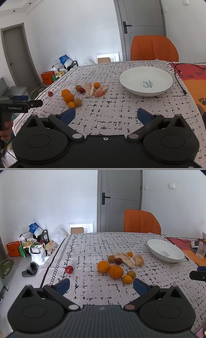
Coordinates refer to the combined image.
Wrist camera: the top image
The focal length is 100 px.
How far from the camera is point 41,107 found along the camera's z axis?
0.331 metres

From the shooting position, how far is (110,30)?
1.596 metres

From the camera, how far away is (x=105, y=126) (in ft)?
0.749

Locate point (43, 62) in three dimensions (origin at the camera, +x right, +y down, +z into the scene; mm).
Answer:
(-1792, -638, 2288)

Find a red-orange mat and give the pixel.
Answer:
(193, 74)

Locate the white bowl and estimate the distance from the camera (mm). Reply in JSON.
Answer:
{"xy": [133, 76], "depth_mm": 399}

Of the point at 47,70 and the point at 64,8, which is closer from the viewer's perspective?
the point at 64,8

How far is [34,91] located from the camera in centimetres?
223.3

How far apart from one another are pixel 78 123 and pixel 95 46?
1.816 m

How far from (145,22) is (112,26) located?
606mm

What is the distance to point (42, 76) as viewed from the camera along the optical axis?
235.4 centimetres

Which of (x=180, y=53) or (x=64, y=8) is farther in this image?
(x=64, y=8)

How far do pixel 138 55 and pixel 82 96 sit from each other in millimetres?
625

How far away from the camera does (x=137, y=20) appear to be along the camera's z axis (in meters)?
1.377

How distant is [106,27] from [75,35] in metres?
0.680

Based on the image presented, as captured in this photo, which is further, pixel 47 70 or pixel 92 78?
pixel 47 70

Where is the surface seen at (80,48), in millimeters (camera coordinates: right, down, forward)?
(-548, -783, 1911)

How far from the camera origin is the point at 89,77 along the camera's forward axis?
49.7cm

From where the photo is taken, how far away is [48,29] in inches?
68.68
